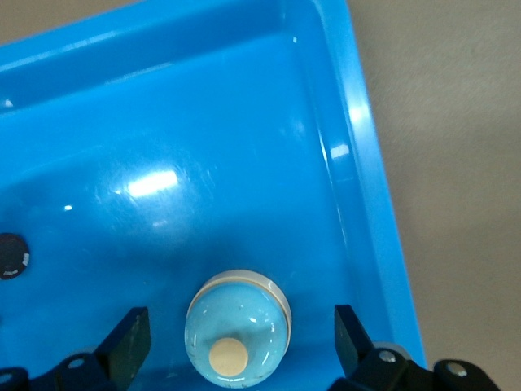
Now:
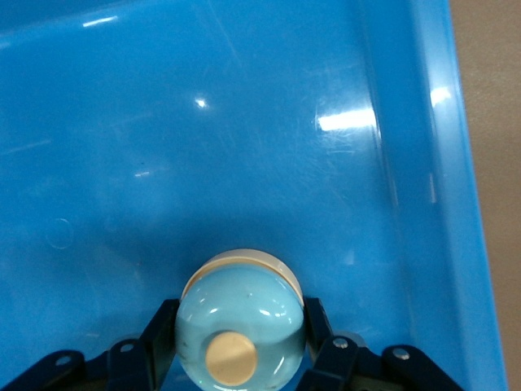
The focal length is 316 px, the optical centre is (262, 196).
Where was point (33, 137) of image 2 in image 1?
[56, 186]
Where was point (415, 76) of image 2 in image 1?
[344, 134]
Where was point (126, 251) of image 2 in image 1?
[134, 273]
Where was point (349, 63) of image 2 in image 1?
[301, 117]
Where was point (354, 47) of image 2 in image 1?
[304, 105]
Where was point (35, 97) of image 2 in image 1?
[56, 155]
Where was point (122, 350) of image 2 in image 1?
on the gripper
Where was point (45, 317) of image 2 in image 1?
[73, 328]
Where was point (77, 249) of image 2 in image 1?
[95, 273]
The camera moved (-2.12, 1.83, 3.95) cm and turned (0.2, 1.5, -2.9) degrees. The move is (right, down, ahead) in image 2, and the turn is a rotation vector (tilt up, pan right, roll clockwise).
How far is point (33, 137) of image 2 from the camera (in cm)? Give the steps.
In image 1: (56, 186)
Lens distortion: small
Corrected for the turn = (56, 186) rotated by (-0.2, -1.5, 2.9) degrees = (45, 176)
Shift in y = 176 - 137 = 39 px
Pixels from centre = 176 - 196 = -20 px
Depth = (focal length · move down - pixels from centre · move ahead) / shift = (316 · 1.83 - (-20) · 3.95) / 39 = (578.28 - (-79)) / 39 = 657.28 / 39 = 16.9 cm
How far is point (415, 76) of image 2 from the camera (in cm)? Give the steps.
In image 1: (344, 134)
Lens distortion: small
Corrected for the turn = (344, 134) rotated by (-0.2, -1.5, 2.9) degrees = (338, 140)
Shift in x = 338 - 415 = -77 px
Pixels from centre = 338 - 262 = 76 px
Depth = (focal length · move right - pixels from centre · move ahead) / shift = (316 · (-2.12) - 76 · 3.95) / (-77) = (-669.92 - 300.2) / (-77) = -970.12 / (-77) = 12.6 cm
